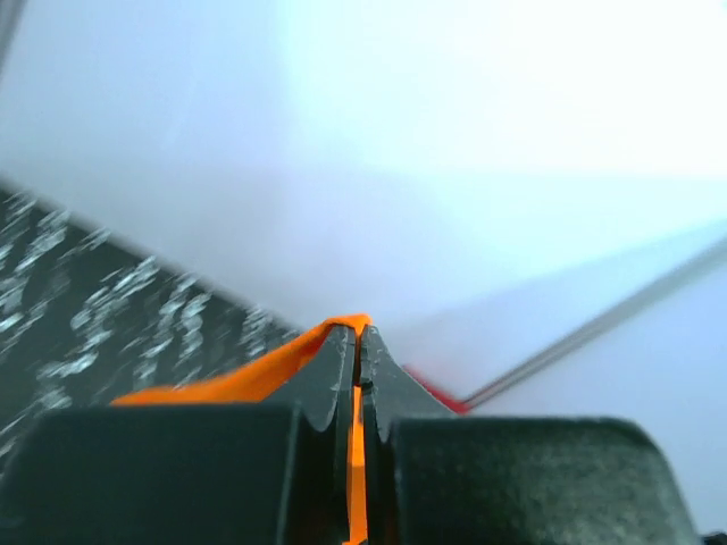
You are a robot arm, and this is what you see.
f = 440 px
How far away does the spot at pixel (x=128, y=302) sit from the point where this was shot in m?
0.734 m
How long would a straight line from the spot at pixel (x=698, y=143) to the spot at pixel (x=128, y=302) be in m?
0.990 m
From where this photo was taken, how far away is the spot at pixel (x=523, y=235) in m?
0.857 m
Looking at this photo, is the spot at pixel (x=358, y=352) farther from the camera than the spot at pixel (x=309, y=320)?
no
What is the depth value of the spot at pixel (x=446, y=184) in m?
0.771 m
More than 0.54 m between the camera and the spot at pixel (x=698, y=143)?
yes
